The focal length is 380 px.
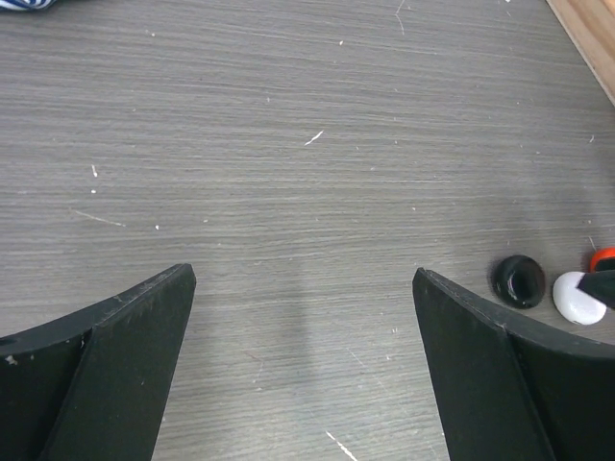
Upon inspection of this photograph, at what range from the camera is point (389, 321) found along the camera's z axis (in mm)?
310

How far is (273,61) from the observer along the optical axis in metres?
0.364

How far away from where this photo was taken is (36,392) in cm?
6.3

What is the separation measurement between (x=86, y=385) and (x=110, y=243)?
0.739ft

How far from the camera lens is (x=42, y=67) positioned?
0.306 meters

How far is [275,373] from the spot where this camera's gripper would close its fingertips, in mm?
156

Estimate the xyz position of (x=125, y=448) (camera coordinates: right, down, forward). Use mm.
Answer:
(-46, 55, 95)

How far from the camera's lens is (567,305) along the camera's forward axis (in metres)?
0.341

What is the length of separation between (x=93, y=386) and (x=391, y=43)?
16.93 inches

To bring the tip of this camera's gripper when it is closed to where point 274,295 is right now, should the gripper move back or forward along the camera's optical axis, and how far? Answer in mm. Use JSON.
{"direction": "forward", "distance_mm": 145}

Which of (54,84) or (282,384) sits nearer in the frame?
(282,384)

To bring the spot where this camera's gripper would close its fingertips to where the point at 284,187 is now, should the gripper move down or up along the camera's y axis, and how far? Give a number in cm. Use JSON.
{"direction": "up", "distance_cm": 5.5}

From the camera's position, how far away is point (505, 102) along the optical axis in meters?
0.424

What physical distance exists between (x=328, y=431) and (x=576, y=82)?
1.640 feet

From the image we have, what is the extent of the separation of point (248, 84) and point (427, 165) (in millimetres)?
188

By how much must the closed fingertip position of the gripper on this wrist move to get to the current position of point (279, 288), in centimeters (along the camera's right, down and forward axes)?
(-2.0, 2.8, 14.8)

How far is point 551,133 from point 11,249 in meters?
0.528

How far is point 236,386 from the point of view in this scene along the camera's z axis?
0.268 metres

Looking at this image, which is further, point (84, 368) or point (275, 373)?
point (275, 373)

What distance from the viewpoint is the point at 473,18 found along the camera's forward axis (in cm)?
45.6

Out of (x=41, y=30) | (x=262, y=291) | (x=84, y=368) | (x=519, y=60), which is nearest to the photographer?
(x=84, y=368)

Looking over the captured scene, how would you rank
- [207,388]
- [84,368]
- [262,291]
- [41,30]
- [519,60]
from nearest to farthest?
[84,368] < [207,388] < [262,291] < [41,30] < [519,60]

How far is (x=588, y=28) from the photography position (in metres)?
0.467

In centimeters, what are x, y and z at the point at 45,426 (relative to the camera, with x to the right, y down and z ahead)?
(-4.7, 3.5, 6.7)

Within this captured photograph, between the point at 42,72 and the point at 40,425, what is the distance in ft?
1.104

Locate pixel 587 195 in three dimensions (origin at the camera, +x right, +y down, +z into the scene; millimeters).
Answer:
(307, -40, 409)

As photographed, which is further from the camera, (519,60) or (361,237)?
(519,60)
